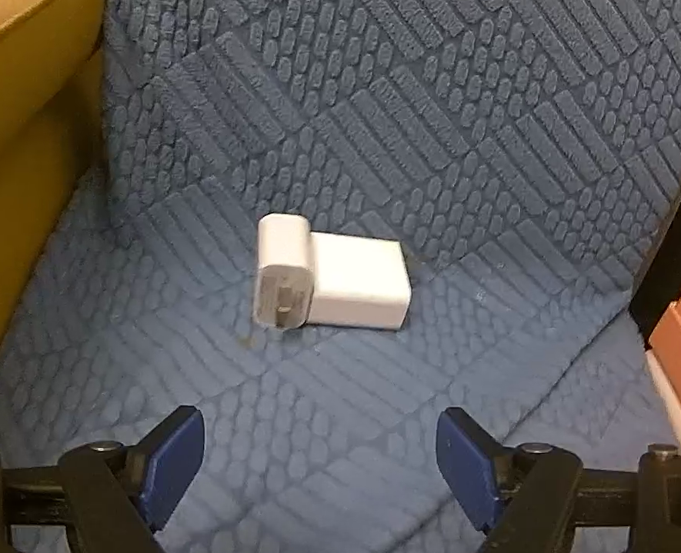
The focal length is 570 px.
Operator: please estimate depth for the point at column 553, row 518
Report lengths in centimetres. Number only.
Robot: 7.6
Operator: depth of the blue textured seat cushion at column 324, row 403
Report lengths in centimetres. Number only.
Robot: 28.3
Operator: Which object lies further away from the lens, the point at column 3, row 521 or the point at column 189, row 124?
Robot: point at column 189, row 124
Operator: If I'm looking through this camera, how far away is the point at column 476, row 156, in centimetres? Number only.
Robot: 32.2
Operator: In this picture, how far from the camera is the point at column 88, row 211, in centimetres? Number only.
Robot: 31.8
